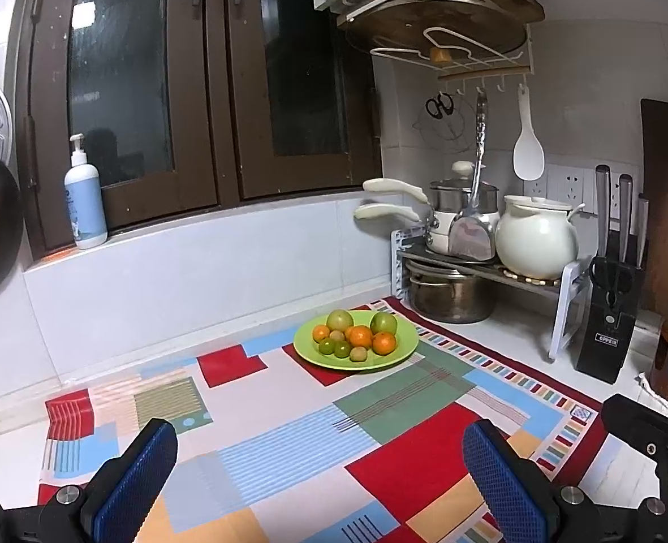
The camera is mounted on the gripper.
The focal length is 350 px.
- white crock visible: yes
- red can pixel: not found
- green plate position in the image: 397,356
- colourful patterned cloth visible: yes
